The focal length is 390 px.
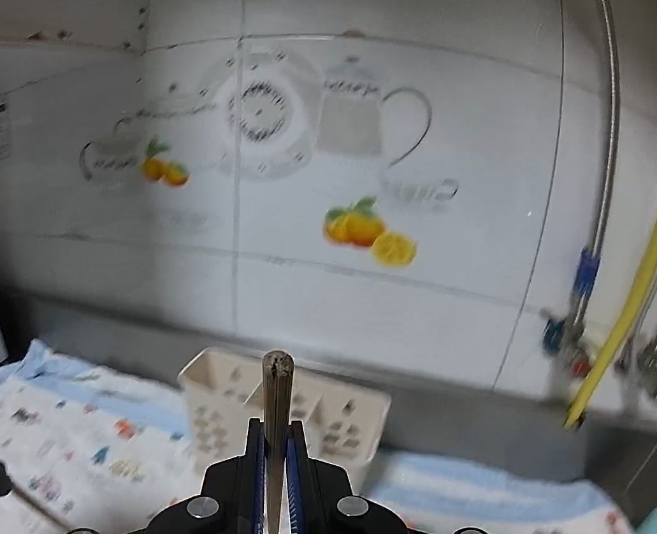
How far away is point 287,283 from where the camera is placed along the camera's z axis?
448 mm

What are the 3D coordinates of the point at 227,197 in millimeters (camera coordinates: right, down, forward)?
(-111, -81, 428)

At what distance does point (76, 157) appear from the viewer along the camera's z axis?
1.455 ft

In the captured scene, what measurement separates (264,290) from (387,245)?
153 millimetres

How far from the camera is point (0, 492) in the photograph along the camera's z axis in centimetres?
13.8

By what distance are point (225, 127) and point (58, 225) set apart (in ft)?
1.019

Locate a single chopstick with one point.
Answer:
(278, 410)

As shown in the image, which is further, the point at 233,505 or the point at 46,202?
the point at 46,202

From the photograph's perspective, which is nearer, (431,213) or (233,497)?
(233,497)

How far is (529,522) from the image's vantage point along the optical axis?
0.360m

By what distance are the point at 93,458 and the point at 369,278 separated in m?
0.398

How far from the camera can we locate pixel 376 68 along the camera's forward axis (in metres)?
0.355

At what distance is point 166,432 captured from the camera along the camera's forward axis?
17.48 inches

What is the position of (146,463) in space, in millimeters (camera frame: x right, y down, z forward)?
(-215, 231, 388)

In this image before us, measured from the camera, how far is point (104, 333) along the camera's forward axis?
494 mm

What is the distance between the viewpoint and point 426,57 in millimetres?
342

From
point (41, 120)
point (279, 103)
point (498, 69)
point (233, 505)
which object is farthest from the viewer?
point (41, 120)

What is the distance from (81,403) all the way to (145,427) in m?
0.121
